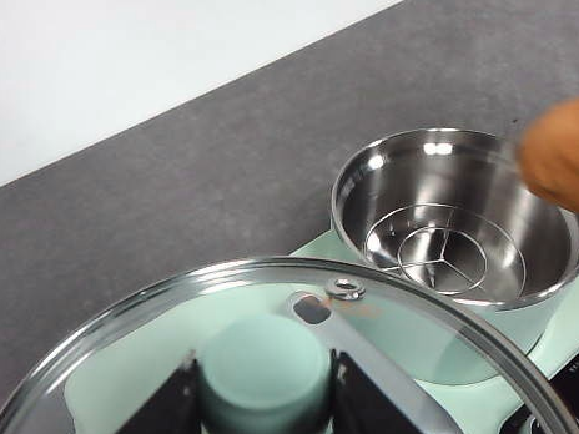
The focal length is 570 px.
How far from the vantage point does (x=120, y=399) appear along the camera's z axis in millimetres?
165

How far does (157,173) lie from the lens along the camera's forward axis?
1.991 ft

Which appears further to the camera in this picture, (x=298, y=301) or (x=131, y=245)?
(x=131, y=245)

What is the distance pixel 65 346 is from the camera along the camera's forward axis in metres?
0.175

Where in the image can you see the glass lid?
[106,389]

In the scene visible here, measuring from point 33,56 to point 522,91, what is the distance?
0.545m

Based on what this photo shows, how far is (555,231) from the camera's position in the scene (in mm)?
372

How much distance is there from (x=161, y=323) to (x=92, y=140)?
51.6 centimetres

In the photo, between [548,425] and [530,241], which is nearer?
[548,425]

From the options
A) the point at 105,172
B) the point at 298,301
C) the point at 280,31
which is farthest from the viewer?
the point at 280,31

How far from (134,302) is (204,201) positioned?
0.390 m

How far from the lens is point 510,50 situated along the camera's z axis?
75.7 centimetres

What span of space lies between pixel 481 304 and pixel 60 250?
39.4cm

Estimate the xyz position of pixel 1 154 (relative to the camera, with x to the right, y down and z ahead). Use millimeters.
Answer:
(-300, -66, 586)

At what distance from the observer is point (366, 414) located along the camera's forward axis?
0.091 m

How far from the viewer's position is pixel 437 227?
1.395 ft

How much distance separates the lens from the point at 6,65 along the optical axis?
0.544 meters

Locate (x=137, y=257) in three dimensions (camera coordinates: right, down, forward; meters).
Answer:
(-0.142, 0.038, 0.523)
